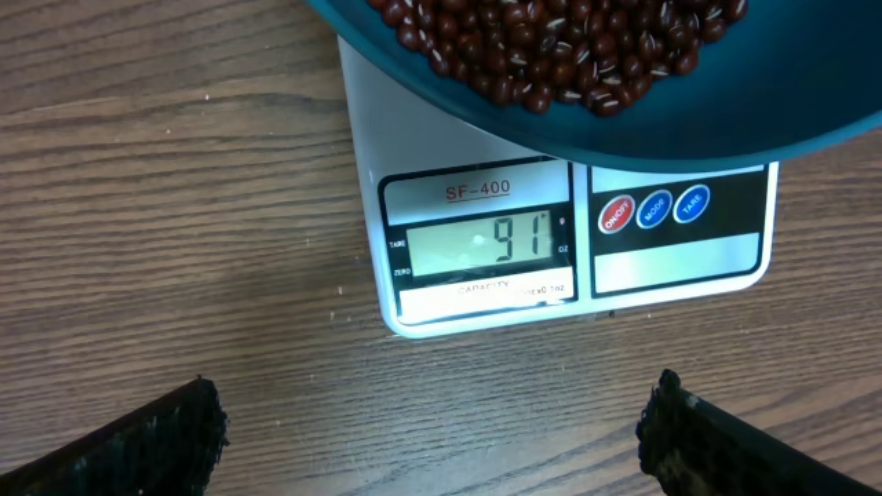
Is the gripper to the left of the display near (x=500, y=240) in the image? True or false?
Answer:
true
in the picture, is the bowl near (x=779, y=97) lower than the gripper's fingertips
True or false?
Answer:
false
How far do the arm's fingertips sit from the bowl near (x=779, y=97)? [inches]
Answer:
4.1 in
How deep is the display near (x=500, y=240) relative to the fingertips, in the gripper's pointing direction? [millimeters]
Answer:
77 mm
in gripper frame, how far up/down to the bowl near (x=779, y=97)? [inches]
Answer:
up: 2.3 in
